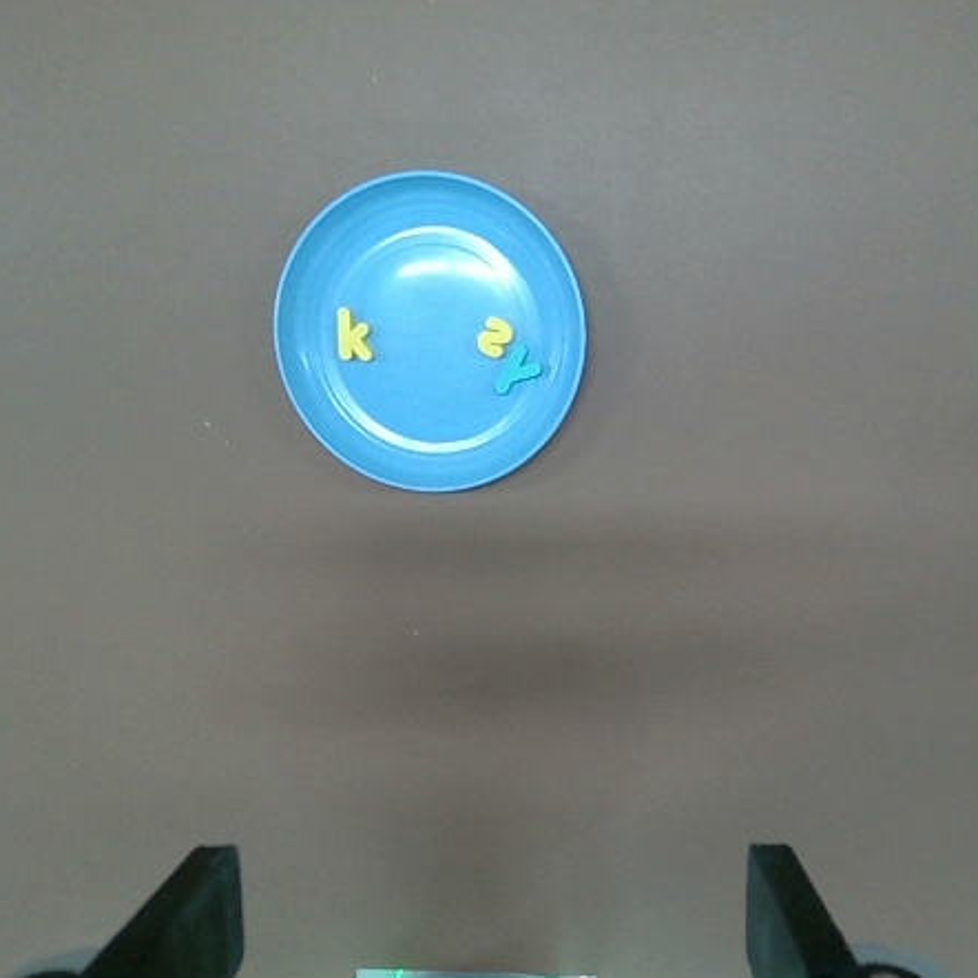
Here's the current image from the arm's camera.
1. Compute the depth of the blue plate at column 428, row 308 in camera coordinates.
It's about 55.4 cm away.
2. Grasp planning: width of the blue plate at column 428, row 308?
It measures about 19.7 cm.
